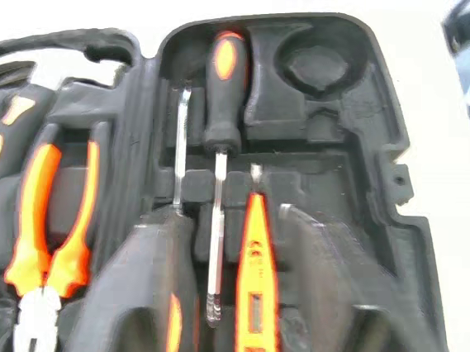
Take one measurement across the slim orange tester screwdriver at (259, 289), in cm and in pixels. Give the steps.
Real span ≈ 1.9 cm
Edge pixels: (237, 289), (277, 289)
Span in pixels = 277 − 237 = 40 px
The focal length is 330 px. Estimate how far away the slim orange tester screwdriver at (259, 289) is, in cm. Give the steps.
Depth = focal length × real span ÷ span in pixels = 330 × 1.9 ÷ 40 = 15.7 cm
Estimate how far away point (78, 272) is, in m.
0.16
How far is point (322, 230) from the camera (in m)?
0.12
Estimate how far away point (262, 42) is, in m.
0.21
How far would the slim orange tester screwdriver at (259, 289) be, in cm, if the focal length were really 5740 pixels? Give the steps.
Depth = focal length × real span ÷ span in pixels = 5740 × 1.9 ÷ 40 = 272.6 cm
